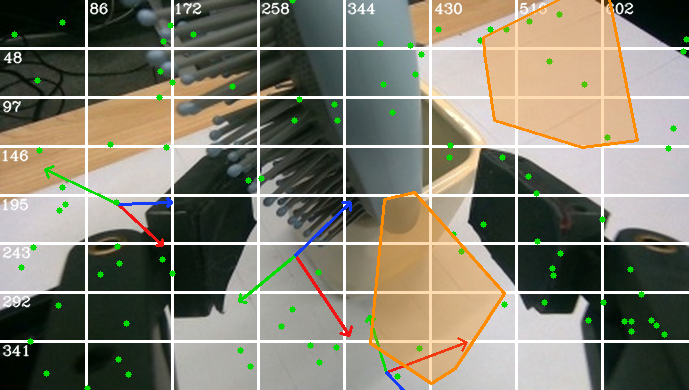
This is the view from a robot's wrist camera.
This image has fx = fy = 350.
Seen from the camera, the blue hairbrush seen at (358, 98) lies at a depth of 2.4 inches.
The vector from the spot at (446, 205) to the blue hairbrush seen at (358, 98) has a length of 4.6 inches.
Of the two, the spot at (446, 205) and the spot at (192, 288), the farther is the spot at (446, 205).
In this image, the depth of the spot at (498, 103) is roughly 13.3 inches.
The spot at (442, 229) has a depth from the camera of 8.0 inches.
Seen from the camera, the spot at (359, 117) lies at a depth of 2.5 inches.
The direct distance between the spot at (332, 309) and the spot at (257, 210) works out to 3.6 inches.
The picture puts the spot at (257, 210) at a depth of 10.2 inches.
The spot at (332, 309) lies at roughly 8.9 inches from the camera.
